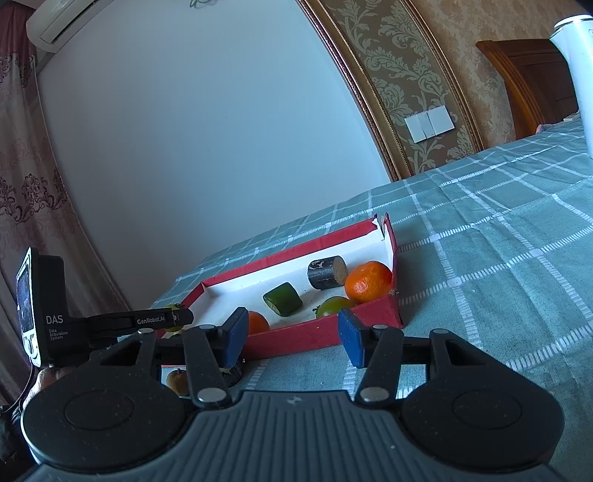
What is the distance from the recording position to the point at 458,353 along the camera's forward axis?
2.80 inches

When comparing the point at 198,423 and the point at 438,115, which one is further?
the point at 438,115

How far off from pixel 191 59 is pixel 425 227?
3.287ft

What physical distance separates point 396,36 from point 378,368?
104.1 centimetres

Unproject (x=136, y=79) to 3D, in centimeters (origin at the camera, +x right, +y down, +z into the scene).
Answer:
(-63.8, -68.3, 84.8)

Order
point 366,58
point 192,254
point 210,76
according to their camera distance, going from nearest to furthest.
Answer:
point 366,58 → point 210,76 → point 192,254

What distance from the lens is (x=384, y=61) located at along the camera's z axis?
73.4 centimetres

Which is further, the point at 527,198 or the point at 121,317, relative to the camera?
the point at 527,198

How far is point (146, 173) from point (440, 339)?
3.701 feet

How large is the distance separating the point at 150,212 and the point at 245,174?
424mm

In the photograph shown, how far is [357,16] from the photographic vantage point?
2.249 ft

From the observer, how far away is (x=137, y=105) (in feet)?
2.889

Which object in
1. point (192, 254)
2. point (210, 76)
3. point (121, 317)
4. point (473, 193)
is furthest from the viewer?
point (192, 254)

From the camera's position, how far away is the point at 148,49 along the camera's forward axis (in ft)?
2.646

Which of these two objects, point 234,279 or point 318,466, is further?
point 234,279

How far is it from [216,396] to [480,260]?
255mm

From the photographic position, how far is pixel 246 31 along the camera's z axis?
77.0 cm

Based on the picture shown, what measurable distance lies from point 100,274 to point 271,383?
3.869 ft

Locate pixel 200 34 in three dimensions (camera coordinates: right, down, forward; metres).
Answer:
(-0.351, -0.808, 0.783)

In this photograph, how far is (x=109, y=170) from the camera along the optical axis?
0.954m

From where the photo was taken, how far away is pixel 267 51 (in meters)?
0.795

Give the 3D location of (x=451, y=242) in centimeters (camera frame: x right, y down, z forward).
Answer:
(17.7, -0.5, 27.4)

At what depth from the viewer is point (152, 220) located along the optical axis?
101.1 cm
